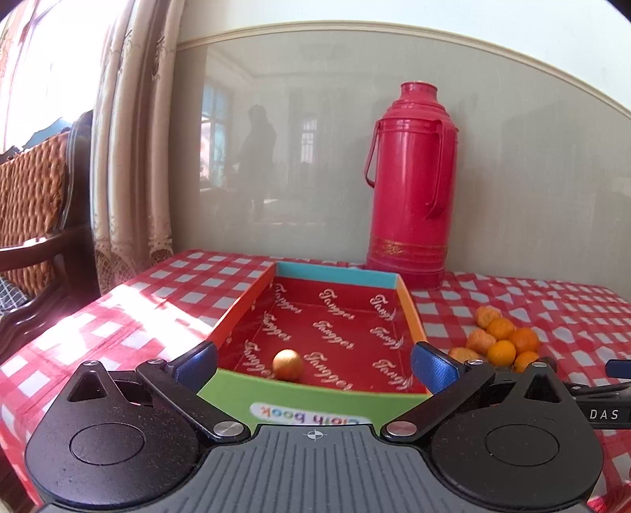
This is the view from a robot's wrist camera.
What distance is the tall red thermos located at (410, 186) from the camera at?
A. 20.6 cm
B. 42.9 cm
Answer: B
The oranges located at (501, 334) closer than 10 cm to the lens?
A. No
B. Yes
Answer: A
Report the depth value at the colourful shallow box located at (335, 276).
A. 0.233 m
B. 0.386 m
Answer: B
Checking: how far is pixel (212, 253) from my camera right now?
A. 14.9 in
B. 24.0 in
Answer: B
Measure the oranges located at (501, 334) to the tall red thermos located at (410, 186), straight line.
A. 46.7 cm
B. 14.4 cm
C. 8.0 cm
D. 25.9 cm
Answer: D
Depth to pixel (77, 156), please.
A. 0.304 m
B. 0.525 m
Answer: B
